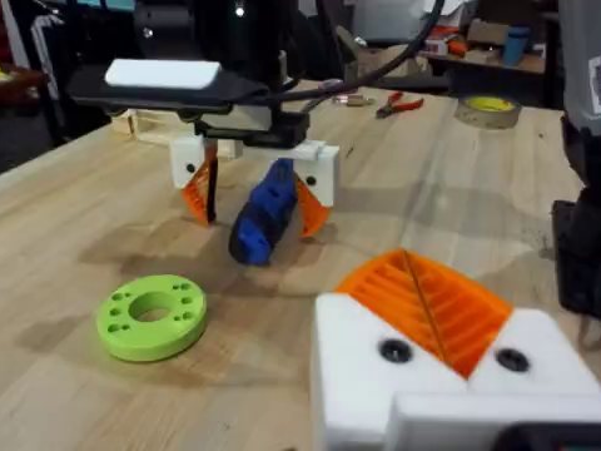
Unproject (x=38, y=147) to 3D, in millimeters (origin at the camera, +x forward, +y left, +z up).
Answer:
(2784, 1611, 480)

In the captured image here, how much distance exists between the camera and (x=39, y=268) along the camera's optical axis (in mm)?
451

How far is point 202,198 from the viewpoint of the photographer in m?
0.50

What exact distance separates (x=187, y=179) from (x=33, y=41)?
6.875ft

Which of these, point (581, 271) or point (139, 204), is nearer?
point (581, 271)

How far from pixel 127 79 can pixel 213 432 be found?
9.82 inches

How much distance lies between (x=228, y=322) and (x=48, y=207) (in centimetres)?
30.9

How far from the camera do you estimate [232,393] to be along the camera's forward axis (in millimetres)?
331

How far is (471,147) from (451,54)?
1.55 m

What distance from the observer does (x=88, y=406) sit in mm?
320

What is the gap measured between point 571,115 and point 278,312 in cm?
29.4

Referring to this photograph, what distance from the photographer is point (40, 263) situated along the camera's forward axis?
0.46 m

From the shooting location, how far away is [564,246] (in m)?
0.47

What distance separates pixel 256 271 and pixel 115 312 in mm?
135

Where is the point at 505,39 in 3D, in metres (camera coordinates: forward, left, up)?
(2.048, -0.910, 0.826)

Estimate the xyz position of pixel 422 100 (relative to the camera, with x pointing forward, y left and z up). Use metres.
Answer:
(0.875, -0.233, 0.237)

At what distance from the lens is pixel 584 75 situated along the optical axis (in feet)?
1.14

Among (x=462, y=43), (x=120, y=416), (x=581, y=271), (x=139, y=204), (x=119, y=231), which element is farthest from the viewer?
(x=462, y=43)

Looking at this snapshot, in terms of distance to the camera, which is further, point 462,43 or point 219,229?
point 462,43

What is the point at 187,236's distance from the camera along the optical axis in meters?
0.50

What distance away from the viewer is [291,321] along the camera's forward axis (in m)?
0.39

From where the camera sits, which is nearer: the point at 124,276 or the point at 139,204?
the point at 124,276

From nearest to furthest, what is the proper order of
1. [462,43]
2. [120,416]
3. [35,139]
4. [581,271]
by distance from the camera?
[120,416] < [581,271] < [462,43] < [35,139]
